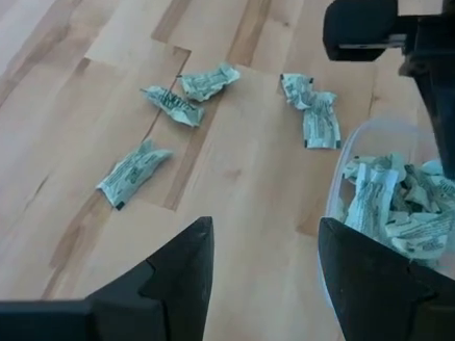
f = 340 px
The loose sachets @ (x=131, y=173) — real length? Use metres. 0.05 metres
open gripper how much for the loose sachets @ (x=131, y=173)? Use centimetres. 2 centimetres
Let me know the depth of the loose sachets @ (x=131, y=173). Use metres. 0.25 metres
